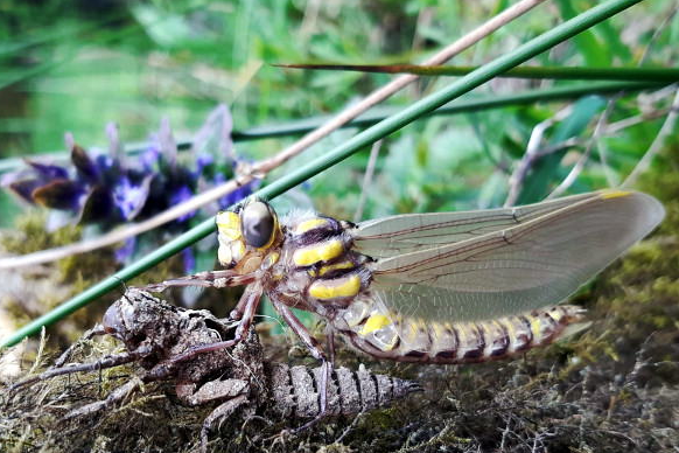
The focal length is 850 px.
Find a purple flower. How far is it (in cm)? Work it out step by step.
Position in the image: (130, 178)
Edges: (20, 199), (232, 159)
Span in pixels = √((232 − 20)² + (199 − 159)²) = 216 px
True span ≈ 3.4 cm
Distance = focal length × true span / span in pixels = 850 × 3.4 / 216 = 13.4 cm
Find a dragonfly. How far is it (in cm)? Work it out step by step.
Position in the image: (422, 273)
Edges: (146, 287), (657, 224)
Span in pixels = √((657 − 146)² + (287 − 224)²) = 515 px
True span ≈ 6.5 cm
Distance = focal length × true span / span in pixels = 850 × 6.5 / 515 = 10.7 cm
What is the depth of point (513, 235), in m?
0.110
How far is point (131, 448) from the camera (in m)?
0.088
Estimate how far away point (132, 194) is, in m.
0.132
